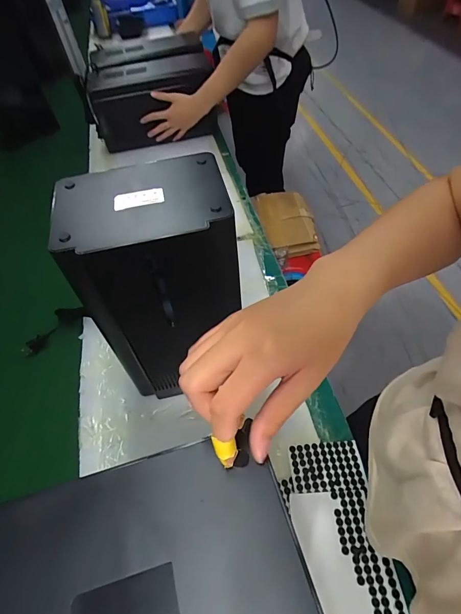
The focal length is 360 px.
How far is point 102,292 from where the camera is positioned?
42.0cm

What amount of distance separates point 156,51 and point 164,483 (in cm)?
133.8

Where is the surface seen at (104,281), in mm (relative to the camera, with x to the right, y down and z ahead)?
(-141, -29, 405)

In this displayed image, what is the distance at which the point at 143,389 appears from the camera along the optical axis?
2.066ft

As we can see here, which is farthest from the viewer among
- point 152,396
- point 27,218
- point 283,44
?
point 27,218

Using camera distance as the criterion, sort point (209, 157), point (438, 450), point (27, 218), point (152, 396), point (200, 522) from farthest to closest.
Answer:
point (27, 218)
point (152, 396)
point (209, 157)
point (438, 450)
point (200, 522)

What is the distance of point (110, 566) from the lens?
0.201m

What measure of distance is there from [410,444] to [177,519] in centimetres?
27.7

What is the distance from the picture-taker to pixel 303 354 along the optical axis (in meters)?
0.223

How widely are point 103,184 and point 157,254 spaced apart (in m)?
0.123

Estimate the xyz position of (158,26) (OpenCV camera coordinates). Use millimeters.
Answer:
(-371, -1443, 1874)

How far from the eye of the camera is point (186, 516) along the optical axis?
213 millimetres

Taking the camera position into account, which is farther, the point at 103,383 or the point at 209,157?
the point at 103,383

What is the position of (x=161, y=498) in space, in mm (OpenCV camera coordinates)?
(-41, 115, 219)

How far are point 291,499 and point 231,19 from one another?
119.3 cm

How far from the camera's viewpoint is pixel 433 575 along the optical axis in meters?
0.360

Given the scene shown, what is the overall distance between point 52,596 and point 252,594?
0.352 feet

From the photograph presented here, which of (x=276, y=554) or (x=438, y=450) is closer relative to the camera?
(x=276, y=554)

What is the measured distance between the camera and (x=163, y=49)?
1.173 metres

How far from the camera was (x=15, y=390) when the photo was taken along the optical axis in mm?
676

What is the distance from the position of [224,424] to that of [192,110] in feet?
3.525

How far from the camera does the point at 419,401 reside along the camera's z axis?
1.308 ft

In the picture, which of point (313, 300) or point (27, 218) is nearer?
point (313, 300)
